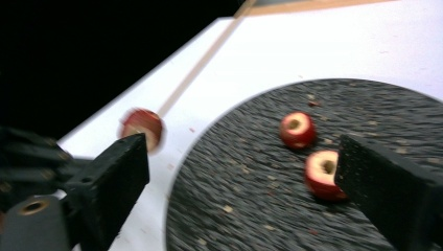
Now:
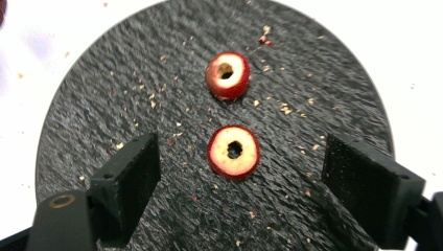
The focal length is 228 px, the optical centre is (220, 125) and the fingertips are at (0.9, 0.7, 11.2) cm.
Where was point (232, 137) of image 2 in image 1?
[322, 159]
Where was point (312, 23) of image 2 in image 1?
[344, 80]
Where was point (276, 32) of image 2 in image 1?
[319, 95]
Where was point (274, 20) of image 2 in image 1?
[313, 89]
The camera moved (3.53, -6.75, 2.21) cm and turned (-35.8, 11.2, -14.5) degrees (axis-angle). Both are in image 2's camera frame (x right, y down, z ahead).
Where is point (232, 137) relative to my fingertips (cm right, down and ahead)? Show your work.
Same point in image 1: (322, 159)
Lens distortion: small
Without the rotation = (322, 159) rotated by (35.8, -11.2, 14.5) degrees = (284, 32)
Parallax in y = 32 - 137 = -105 px
Pixels from centre = 32 - 125 = -93 px
Depth = (focal length * move down - pixels from centre * move ahead) / parallax = (228 * (-6.75) - (-93) * 2.21) / (-105) = (-1539 - (-205.53)) / (-105) = -1333.47 / (-105) = 12.7 cm
Right of the camera = (x - centre x) * depth / focal length = (232 - 220) * 12.7 / 228 = 0.7 cm
Down from the camera = (y - centre y) * depth / focal length = (137 - 125) * 12.7 / 228 = 0.7 cm
From the fingertips = (right, down, depth) - fingertips = (0.7, 0.7, 12.7) - (0.9, 0.7, 11.2) = (-0.2, 0.0, 1.5) cm
Between the fingers? maybe
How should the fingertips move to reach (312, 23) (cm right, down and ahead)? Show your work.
Same point in image 1: (344, 80)
Lens distortion: small
Without the rotation = (344, 80) rotated by (35.8, -11.2, 14.5) degrees = (350, -57)
Parallax in y = -57 - 23 = -80 px
Pixels from centre = -57 - 125 = -182 px
Depth = (focal length * move down - pixels from centre * move ahead) / parallax = (228 * (-6.75) - (-182) * 2.21) / (-80) = (-1539 - (-402.22)) / (-80) = -1136.78 / (-80) = 14.2 cm
Right of the camera = (x - centre x) * depth / focal length = (312 - 220) * 14.2 / 228 = 5.7 cm
Down from the camera = (y - centre y) * depth / focal length = (23 - 125) * 14.2 / 228 = -6.4 cm
From the fingertips = (right, down, depth) - fingertips = (5.7, -6.4, 14.2) - (0.9, 0.7, 11.2) = (4.8, -7.1, 3.0) cm
Between the fingers? no
